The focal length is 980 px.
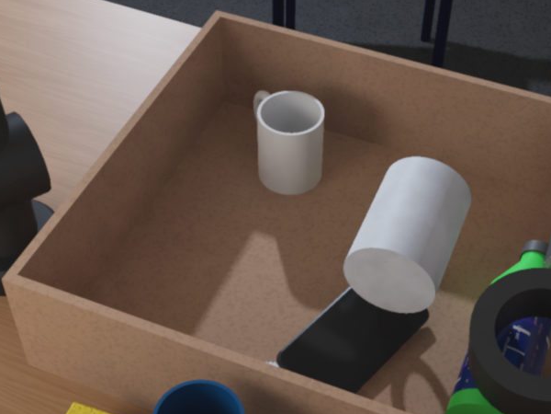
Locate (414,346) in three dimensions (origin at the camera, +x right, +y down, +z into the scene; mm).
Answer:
(127, 127, 892)

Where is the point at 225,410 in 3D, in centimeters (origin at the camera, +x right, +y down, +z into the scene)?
(-3.8, 15.5, 75.3)

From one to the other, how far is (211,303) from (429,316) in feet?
0.670

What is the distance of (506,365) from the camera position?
0.740 metres

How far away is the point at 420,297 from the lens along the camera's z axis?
804 mm

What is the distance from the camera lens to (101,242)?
93.0 cm

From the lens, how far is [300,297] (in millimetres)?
931

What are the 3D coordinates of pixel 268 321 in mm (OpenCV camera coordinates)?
(-6, 106, 912)

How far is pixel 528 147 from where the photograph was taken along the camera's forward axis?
99.4 cm

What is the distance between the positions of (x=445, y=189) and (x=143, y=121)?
300mm

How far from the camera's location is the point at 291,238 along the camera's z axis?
98.2cm

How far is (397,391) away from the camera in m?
0.859

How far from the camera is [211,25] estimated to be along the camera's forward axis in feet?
3.381

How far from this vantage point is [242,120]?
110.3 cm

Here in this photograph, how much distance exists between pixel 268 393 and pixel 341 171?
0.354 meters

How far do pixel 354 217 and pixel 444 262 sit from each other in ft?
0.688
